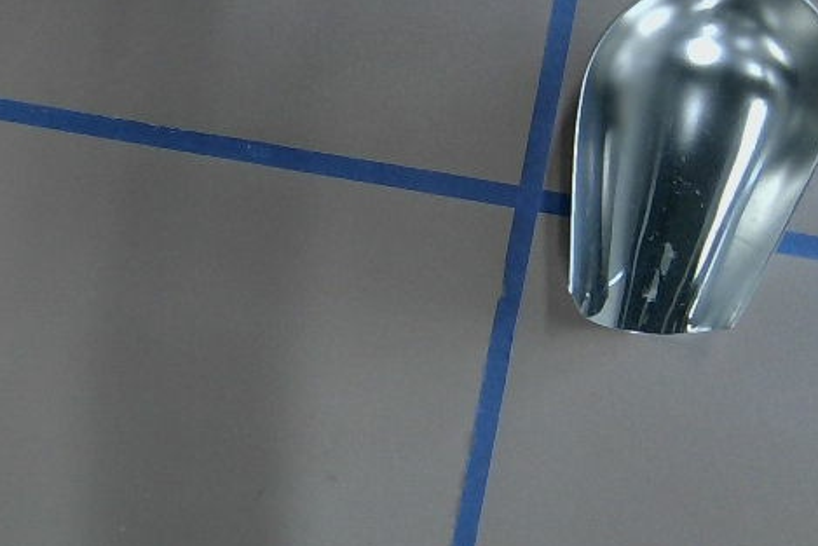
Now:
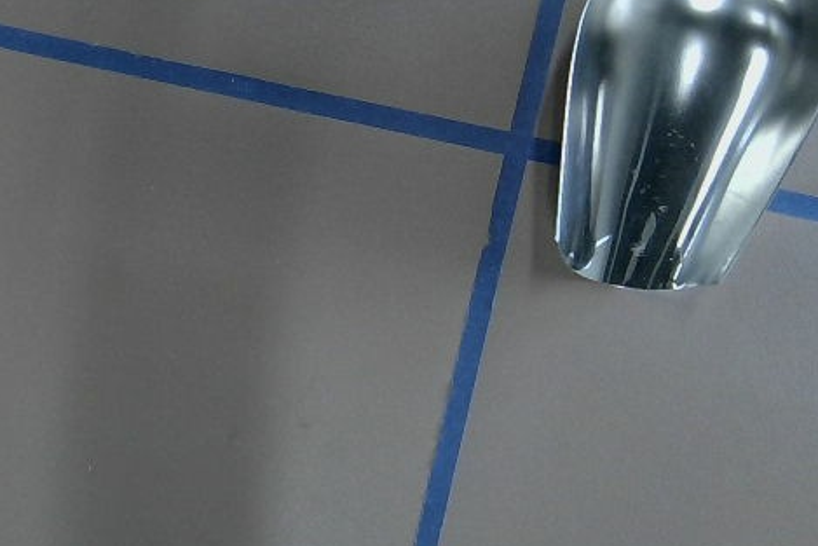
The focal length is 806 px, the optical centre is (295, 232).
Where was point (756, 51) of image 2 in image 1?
[755, 101]
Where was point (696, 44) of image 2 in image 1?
[697, 95]
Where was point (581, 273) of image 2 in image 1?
[595, 320]
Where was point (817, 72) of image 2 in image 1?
[815, 120]
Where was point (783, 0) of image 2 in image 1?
[779, 54]
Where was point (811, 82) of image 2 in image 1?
[811, 130]
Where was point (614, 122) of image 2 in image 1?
[621, 174]
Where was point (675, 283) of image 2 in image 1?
[689, 327]
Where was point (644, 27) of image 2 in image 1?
[645, 81]
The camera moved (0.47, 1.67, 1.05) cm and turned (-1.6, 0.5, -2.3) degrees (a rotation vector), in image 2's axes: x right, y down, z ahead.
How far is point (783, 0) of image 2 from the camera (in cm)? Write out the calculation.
In image 1: (779, 54)
Lens distortion: small
Corrected for the turn = (779, 54) rotated by (1.6, -0.5, 2.3) degrees = (780, 51)
Parallax in y = 51 − 0 = 51 px
Pixels from centre = 51 − 232 = -181 px
Depth = (focal length × move down − pixels from centre × move ahead) ÷ parallax = (806 × 1.67 − (-181) × 1.05) ÷ 51 = (1346.02 − (-190.05)) ÷ 51 = 1536.07 ÷ 51 = 30.1 cm
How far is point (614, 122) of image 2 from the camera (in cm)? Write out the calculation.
In image 1: (621, 174)
Lens distortion: small
Corrected for the turn = (621, 174) rotated by (1.6, -0.5, 2.3) degrees = (616, 165)
Parallax in y = 165 − 122 = 43 px
Pixels from centre = 165 − 232 = -67 px
Depth = (focal length × move down − pixels from centre × move ahead) ÷ parallax = (806 × 1.67 − (-67) × 1.05) ÷ 43 = (1346.02 − (-70.35)) ÷ 43 = 1416.37 ÷ 43 = 32.9 cm
